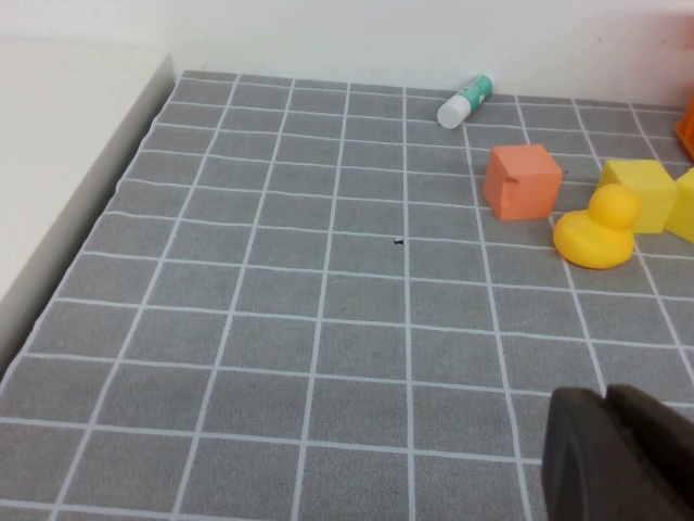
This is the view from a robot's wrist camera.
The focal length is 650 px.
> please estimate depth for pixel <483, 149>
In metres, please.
0.52 m
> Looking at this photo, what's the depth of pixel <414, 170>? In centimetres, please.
49 cm
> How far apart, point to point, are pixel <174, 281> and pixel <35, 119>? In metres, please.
0.21 m
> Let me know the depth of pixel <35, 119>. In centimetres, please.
50 cm
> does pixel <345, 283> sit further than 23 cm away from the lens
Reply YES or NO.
YES
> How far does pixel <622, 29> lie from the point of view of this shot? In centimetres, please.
55 cm
